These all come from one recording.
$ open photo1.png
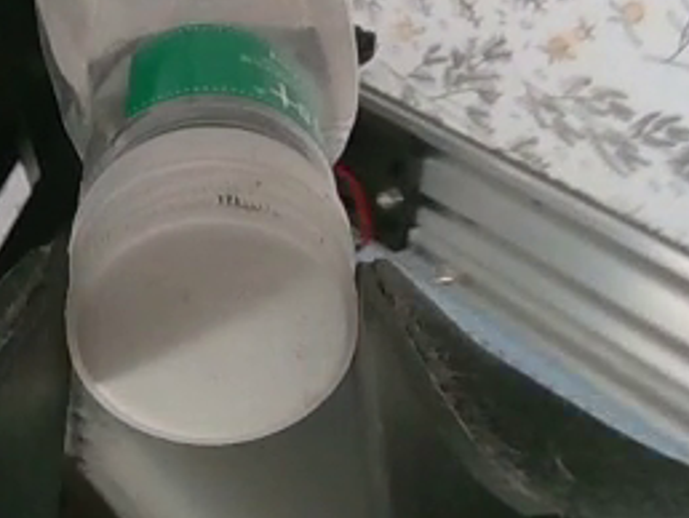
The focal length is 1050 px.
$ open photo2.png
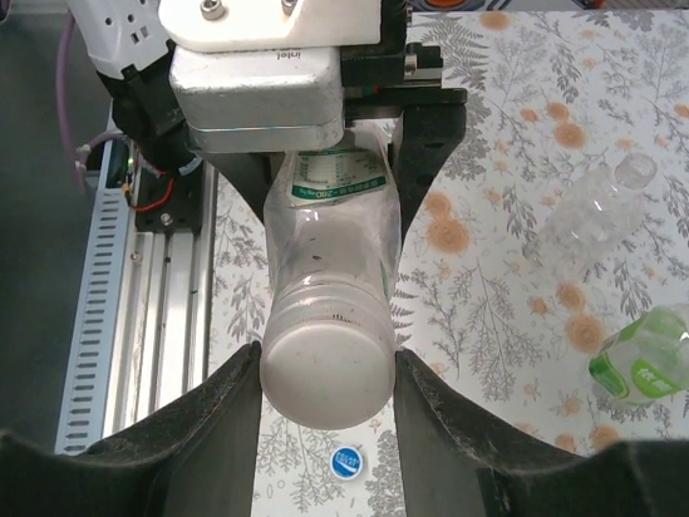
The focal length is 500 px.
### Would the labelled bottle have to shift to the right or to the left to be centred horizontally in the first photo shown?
right

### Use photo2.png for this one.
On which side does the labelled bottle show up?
right

